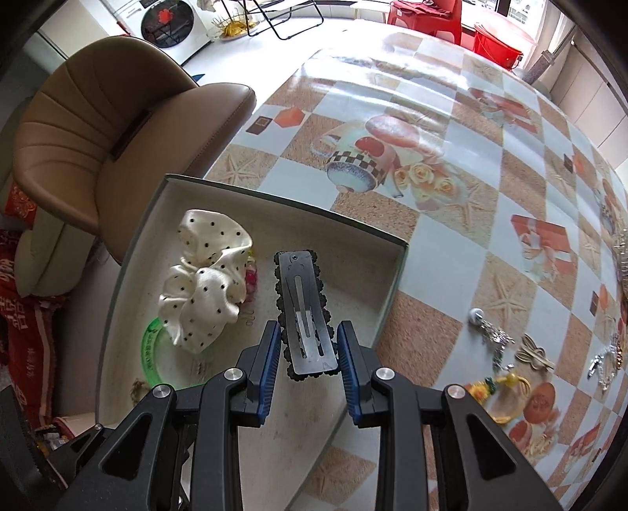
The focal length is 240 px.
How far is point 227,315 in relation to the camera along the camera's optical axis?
0.442ft

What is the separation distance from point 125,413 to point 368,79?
47.0 cm

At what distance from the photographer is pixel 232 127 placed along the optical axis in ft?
1.40

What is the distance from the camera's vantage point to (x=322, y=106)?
21.0cm

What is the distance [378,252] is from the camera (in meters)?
0.16

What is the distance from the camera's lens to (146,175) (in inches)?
15.86

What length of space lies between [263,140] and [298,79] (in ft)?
0.35

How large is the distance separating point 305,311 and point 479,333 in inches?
5.40

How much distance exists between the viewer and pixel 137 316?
0.19 meters

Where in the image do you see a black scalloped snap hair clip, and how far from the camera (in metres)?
(304, 315), 0.127 metres

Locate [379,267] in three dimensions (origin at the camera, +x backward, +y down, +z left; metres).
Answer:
(-0.165, -0.001, -0.050)

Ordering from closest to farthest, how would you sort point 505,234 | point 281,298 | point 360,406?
point 360,406 → point 281,298 → point 505,234

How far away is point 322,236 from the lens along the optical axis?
0.557ft

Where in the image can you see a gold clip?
(534, 354)

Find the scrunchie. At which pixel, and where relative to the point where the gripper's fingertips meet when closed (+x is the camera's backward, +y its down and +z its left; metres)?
(204, 287), offset (0.000, -0.026, 0.060)

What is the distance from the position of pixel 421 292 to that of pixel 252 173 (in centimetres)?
17.5

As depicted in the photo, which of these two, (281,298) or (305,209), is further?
(305,209)

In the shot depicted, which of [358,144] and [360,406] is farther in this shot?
[358,144]

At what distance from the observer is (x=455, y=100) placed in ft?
0.61

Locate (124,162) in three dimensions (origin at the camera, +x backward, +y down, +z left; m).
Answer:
(-0.440, -0.271, 0.469)

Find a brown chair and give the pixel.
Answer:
(98, 130)
